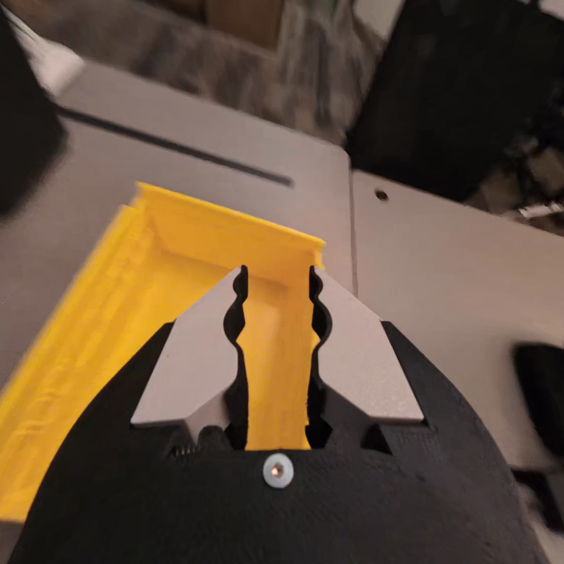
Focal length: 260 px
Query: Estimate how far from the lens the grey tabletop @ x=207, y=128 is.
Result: 0.513 metres
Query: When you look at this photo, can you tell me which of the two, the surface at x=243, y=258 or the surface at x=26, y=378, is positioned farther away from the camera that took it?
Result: the surface at x=243, y=258
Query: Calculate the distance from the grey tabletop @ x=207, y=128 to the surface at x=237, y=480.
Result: 0.589 metres
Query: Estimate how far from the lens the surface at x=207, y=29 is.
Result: 2.246 metres
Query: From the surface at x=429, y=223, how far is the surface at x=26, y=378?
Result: 0.709 metres
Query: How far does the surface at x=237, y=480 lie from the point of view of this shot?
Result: 0.048 metres
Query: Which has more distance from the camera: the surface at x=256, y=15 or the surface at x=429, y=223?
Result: the surface at x=256, y=15
